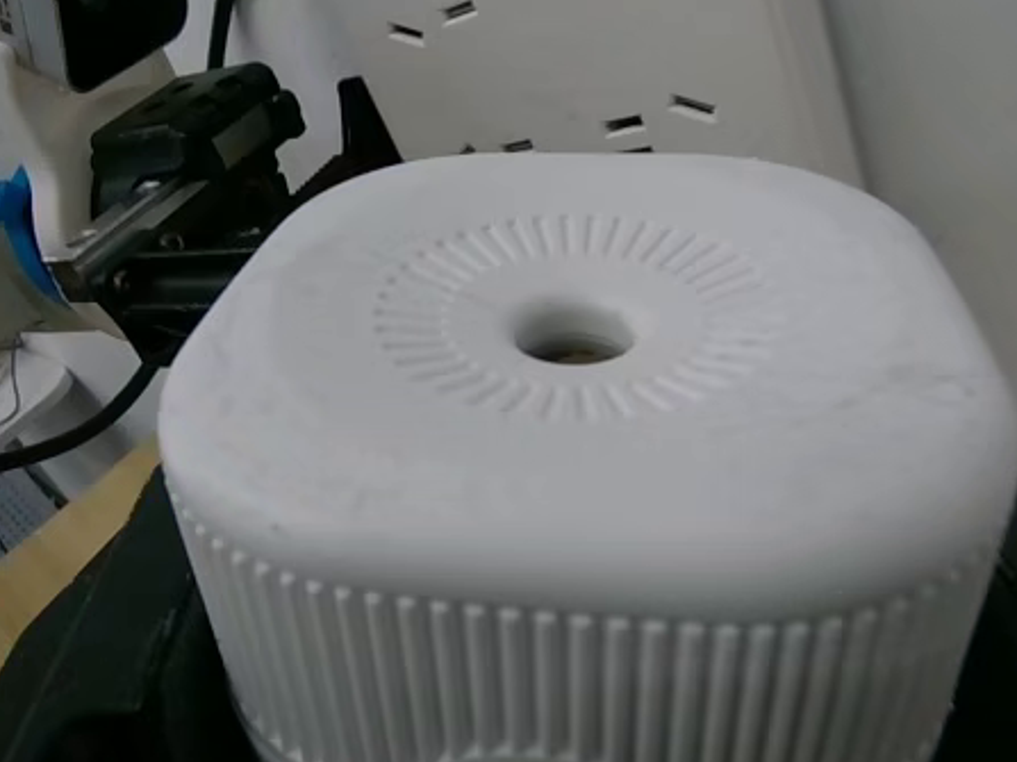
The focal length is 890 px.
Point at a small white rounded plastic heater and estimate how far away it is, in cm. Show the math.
Location: (592, 469)
Endpoints: (178, 518), (1006, 518)
Apparent size = 1006 - 178 = 828 px
Real size ~ 5.4 cm
Depth = focal length * real size / apparent size = 890 * 5.4 / 828 = 5.8 cm
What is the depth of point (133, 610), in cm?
6.5
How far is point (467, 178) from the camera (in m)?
0.081
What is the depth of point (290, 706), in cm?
6.0
